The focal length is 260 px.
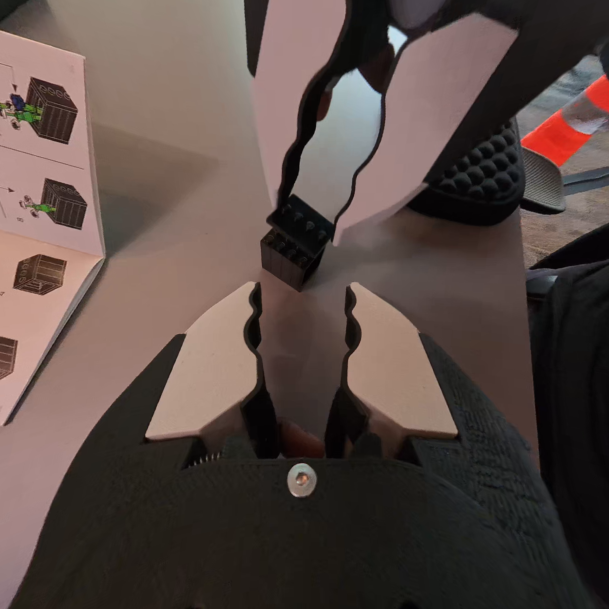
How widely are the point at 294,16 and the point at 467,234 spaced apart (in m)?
0.193

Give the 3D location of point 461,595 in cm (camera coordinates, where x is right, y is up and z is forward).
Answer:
(2.3, -4.2, 3.7)

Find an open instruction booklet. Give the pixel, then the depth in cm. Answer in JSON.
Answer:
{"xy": [49, 197], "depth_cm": 14.8}

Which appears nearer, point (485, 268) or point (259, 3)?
point (259, 3)

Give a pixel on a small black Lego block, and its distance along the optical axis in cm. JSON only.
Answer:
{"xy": [286, 267], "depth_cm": 15.5}

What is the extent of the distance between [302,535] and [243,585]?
0.034 ft

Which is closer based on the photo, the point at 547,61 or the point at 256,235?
the point at 547,61

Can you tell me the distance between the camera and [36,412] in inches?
5.30

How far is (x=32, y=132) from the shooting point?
0.441 feet

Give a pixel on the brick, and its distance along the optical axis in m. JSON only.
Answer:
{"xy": [299, 219], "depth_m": 0.137}

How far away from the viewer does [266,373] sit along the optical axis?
0.155 metres

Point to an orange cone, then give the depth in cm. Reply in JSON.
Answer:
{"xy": [566, 128], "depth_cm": 80.2}

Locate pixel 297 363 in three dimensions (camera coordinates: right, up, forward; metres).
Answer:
(-0.005, -0.037, 0.160)

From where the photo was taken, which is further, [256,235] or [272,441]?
[256,235]

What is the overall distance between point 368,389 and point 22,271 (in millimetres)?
209

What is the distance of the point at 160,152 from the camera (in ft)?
0.664

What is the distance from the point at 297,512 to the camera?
4.5 cm

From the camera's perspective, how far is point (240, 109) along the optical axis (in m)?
0.229

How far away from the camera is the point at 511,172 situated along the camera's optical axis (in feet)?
0.699

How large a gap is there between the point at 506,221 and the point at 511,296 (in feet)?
0.236

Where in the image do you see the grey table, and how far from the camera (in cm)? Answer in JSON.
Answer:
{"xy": [184, 250], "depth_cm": 17.6}

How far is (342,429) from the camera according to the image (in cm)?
14.9
